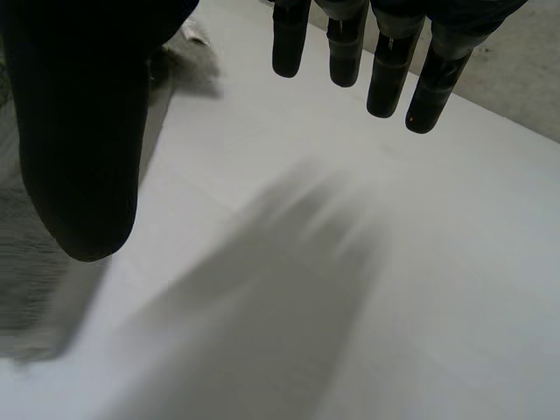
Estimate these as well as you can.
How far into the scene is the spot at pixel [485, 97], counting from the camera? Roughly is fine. That's 0.58 metres.
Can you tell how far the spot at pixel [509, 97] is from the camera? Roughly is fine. It's 0.56 metres away.
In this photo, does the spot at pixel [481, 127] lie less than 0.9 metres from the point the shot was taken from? Yes
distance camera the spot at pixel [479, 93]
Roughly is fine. Its depth is about 0.58 metres.
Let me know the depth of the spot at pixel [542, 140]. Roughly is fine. Looks like 0.53 metres.
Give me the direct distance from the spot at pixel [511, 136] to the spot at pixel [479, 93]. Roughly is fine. It's about 0.11 metres.
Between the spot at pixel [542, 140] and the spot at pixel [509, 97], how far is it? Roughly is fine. About 0.09 metres apart.
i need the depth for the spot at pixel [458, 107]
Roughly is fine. 0.54 metres.
